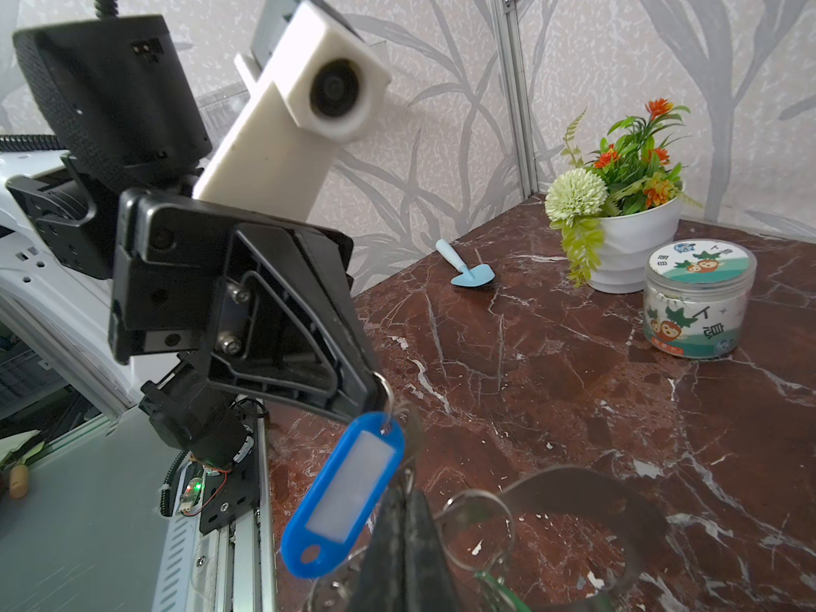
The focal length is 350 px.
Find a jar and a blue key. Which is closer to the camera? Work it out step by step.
Jar: at (697, 306), depth ≈ 32.8 cm
Blue key: at (346, 492), depth ≈ 10.1 cm
Compare the depths: 10.1 < 32.8
Closer: blue key
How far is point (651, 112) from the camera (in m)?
0.393
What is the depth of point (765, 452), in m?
0.277
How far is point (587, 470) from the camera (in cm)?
31.2
